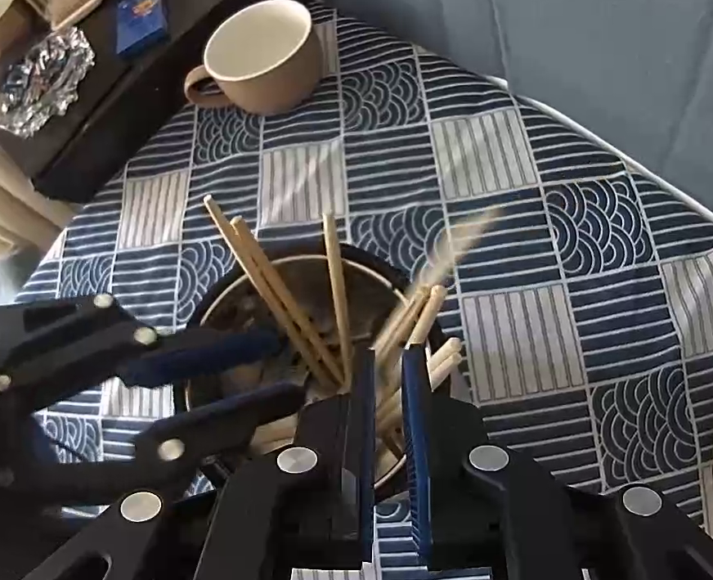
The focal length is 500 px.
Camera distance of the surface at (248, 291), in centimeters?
20.4
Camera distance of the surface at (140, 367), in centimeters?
17.3
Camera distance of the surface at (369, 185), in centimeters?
38.7
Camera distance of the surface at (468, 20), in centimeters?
34.5
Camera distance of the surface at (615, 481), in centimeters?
27.7
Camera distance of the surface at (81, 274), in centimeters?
42.9
